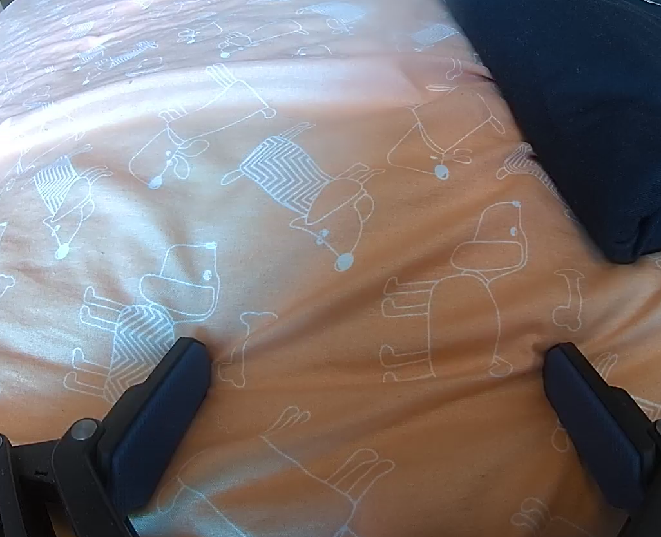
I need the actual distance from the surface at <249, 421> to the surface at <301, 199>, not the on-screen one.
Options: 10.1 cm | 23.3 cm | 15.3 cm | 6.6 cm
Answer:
6.6 cm
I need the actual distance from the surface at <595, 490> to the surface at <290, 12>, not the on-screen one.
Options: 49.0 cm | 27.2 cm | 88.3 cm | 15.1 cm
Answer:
27.2 cm
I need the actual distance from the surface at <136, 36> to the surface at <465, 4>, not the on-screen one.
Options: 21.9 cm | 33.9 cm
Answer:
21.9 cm
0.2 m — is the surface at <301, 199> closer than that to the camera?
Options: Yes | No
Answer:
Yes
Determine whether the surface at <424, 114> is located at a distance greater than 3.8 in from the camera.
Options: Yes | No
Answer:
Yes
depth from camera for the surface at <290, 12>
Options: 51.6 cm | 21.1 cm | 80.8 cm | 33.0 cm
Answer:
21.1 cm
